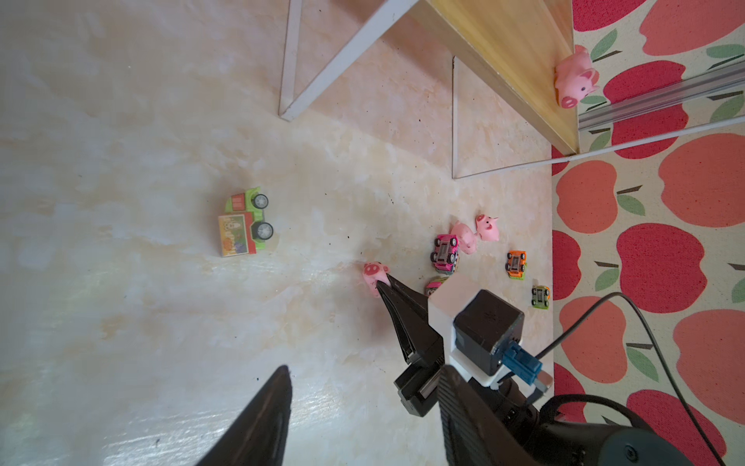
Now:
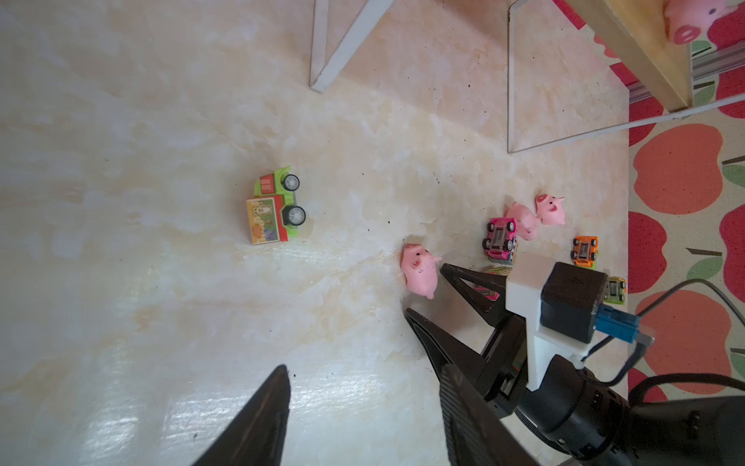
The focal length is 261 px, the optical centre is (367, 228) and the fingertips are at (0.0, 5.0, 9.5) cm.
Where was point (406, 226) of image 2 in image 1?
[364, 240]
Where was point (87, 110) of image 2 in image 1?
[63, 128]
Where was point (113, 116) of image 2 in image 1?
[89, 135]
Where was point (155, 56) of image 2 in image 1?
[133, 82]
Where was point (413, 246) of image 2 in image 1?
[370, 259]
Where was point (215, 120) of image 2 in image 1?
[189, 142]
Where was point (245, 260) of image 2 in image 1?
[213, 271]
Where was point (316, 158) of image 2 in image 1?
[284, 179]
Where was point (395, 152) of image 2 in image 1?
[354, 175]
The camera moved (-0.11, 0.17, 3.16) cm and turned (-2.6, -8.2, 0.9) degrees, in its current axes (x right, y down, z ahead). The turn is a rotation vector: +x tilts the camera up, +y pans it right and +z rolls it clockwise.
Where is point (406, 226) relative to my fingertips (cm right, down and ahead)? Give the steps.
Same point in image 1: (364, 240)
Lens distortion: small
Without the rotation = (364, 240) rotated by (2.6, 8.2, -0.9) degrees = (402, 228)
Parallax in x = 402 − 406 = -4 px, too small to triangulate
Depth by eye ≈ 26.8 cm
Right of the camera = (x − centre x) × depth ÷ focal length = (406 − 367) × 26.8 ÷ 261 = 4.0 cm
Down from the camera = (y − centre y) × depth ÷ focal length = (226 − 228) × 26.8 ÷ 261 = -0.2 cm
From the fingertips = (right, down, depth) − fingertips = (4.0, -0.2, 26.8) − (0.0, 5.0, 9.5) = (4.0, -5.2, 17.3) cm
Is that point where the fingertips would close? no
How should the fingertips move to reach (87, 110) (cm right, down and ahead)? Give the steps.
Same point in image 1: (63, 128)
Lens distortion: small
Without the rotation = (63, 128) rotated by (2.6, 8.2, -0.9) degrees = (134, 133)
Parallax in x = 134 − 87 = 47 px
Pixels from centre = 134 − 367 = -233 px
Depth = (focal length × move right − pixels from centre × move ahead) ÷ parallax = (261 × (-0.11) − (-233) × 3.16) ÷ 47 = (-28.71 − (-736.28)) ÷ 47 = 707.57 ÷ 47 = 15.1 cm
Right of the camera ≈ -16.3 cm
Down from the camera ≈ -6.4 cm
From the fingertips = (right, down, depth) − fingertips = (-16.3, -6.4, 15.1) − (0.0, 5.0, 9.5) = (-16.3, -11.4, 5.6) cm
Is that point where the fingertips would close? no
